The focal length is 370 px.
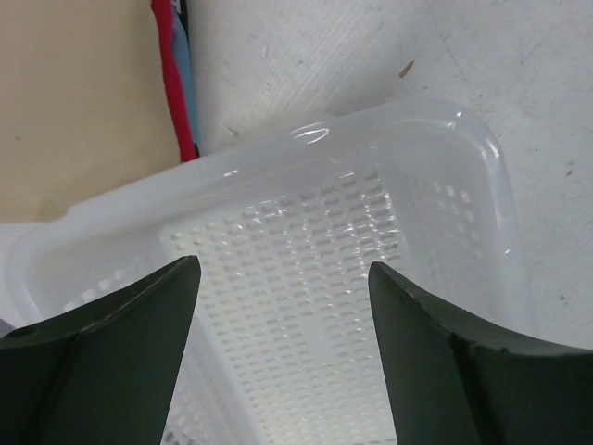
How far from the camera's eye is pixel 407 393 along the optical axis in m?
0.10

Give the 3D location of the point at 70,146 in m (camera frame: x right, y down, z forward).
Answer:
(-0.125, -0.045, 0.201)

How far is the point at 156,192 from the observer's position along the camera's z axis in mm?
175

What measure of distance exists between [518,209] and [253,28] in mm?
221

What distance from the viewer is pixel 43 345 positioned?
62mm

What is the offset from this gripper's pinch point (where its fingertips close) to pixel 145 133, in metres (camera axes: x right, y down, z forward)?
(-0.077, -0.068, 0.050)

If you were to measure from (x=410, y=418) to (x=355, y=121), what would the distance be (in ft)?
0.37

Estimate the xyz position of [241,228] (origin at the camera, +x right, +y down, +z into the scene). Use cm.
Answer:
(-4.2, 0.1, 28.7)

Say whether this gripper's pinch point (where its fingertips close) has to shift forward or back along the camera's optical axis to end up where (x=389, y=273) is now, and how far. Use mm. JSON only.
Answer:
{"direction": "back", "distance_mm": 24}

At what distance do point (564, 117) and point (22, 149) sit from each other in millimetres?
331

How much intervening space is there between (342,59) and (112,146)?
0.15 metres

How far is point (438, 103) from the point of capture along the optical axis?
239 millimetres

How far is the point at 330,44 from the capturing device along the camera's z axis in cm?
23.5

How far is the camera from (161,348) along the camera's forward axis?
0.11 metres

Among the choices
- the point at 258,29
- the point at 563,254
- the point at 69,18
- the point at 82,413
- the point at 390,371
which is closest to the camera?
the point at 82,413

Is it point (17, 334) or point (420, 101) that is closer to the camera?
point (17, 334)

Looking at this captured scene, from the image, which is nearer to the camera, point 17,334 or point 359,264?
point 17,334

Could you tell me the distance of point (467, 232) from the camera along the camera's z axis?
0.27 m

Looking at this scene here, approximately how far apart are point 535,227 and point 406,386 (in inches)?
8.62

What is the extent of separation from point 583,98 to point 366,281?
0.614 ft

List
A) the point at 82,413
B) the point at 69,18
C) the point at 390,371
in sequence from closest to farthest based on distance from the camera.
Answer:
the point at 82,413 → the point at 390,371 → the point at 69,18

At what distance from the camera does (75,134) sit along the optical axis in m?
0.20

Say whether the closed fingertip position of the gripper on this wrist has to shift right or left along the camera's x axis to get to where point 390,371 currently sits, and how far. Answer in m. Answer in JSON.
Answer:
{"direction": "right", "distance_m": 0.035}

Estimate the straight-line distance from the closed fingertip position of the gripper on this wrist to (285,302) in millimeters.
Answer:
162

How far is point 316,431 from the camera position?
0.35 metres

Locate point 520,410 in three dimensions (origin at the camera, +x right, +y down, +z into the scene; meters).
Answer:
(0.034, 0.027, 0.054)

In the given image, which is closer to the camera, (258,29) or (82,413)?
(82,413)
